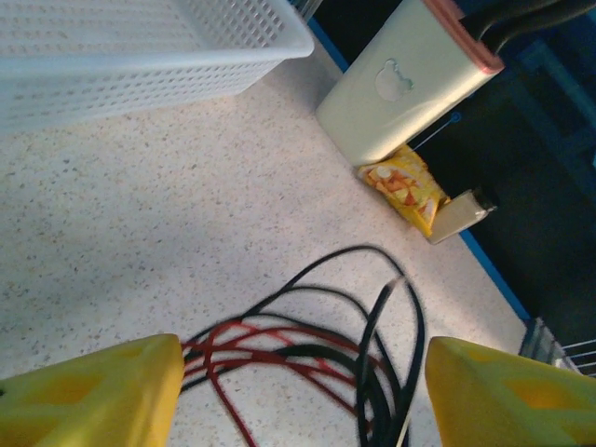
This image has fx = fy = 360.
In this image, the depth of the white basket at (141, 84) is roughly 284 mm.
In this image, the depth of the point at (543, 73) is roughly 522 mm.
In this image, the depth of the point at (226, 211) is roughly 353 mm.
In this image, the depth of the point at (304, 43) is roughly 388 mm.
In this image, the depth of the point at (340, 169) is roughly 501 mm.
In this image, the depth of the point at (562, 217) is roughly 560 mm.
